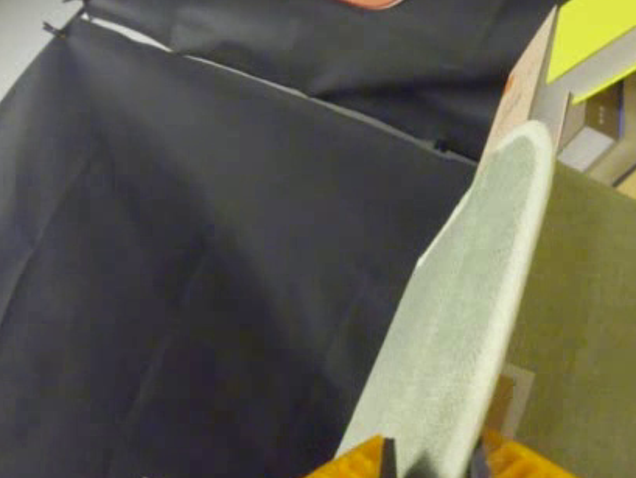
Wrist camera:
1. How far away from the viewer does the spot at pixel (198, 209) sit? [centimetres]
I'd estimate 109.7cm.
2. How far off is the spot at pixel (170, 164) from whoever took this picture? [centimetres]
It's roughly 112.8cm from the lens.
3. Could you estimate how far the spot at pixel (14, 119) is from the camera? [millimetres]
Maybe 1232mm.
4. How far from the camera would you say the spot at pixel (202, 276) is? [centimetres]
The camera is 106.9cm from the spot at pixel (202, 276).
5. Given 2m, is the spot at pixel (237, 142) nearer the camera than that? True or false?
True
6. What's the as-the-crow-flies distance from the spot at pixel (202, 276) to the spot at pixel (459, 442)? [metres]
The distance is about 0.995m.
